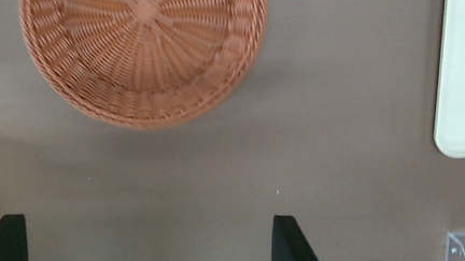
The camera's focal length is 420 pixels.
To grasp the basket at (x=143, y=3), the jaws have to slide left.
The range from the camera to the basket at (x=143, y=3) is 536 mm.
